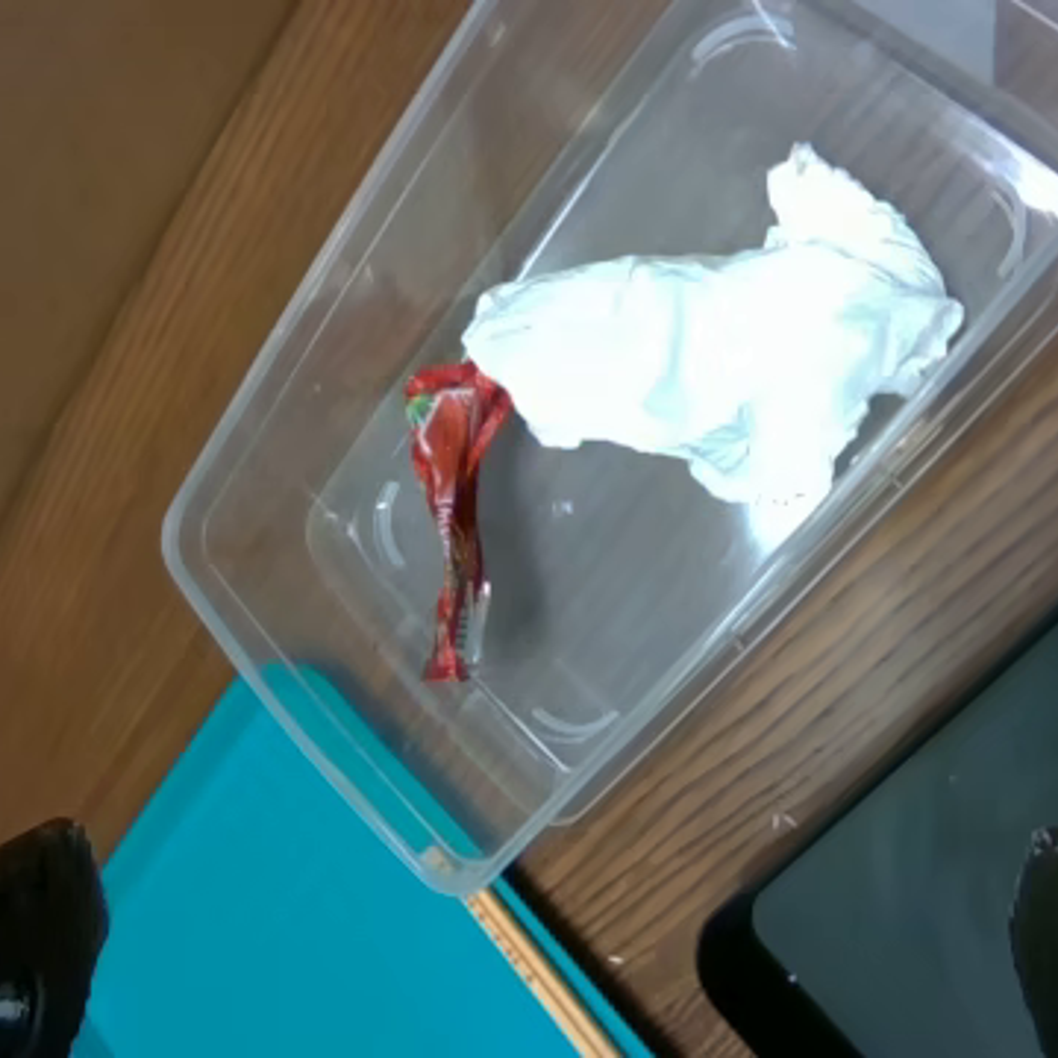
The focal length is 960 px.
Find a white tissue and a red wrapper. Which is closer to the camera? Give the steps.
White tissue: pixel (715, 362), depth ~ 33.6 cm
Red wrapper: pixel (454, 398), depth ~ 39.8 cm
Compare the depths: 33.6 < 39.8
Closer: white tissue
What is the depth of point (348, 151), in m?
0.452
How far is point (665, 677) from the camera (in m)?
0.387
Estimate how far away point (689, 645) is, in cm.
38.4
